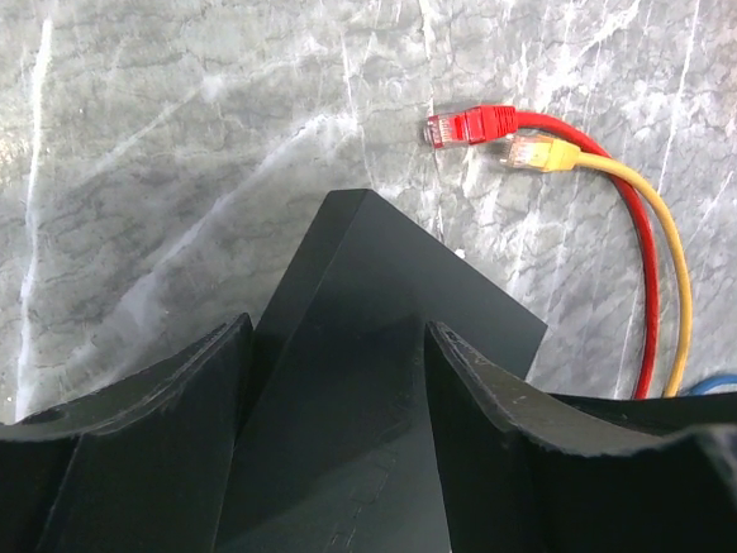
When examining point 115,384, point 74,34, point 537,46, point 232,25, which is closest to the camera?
point 115,384

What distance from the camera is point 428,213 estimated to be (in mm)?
191

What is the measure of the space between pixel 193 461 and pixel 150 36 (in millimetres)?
110

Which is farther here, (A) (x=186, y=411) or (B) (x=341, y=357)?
(B) (x=341, y=357)

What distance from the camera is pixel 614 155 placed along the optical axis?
0.254 metres

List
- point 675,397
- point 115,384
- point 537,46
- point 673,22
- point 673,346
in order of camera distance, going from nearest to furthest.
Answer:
point 115,384 → point 675,397 → point 537,46 → point 673,22 → point 673,346

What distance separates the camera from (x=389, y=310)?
0.510 feet

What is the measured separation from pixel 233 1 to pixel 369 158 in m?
0.064

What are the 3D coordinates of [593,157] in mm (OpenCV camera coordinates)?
(105, -55, 232)

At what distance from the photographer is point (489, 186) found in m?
0.207

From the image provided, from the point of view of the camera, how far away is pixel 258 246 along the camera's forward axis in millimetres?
155

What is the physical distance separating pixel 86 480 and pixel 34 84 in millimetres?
103

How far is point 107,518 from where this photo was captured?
0.218 ft

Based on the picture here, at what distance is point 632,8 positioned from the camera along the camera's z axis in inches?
9.75

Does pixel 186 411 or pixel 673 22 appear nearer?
pixel 186 411

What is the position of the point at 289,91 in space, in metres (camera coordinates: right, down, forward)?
(-0.025, -0.058, 0.154)

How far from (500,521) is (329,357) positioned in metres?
0.079

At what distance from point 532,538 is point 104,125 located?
0.132 m

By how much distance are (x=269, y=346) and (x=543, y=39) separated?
177mm

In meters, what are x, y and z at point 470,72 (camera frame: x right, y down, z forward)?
(0.040, -0.080, 0.194)

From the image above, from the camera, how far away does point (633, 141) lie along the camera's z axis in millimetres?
262

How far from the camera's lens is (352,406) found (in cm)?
15.2
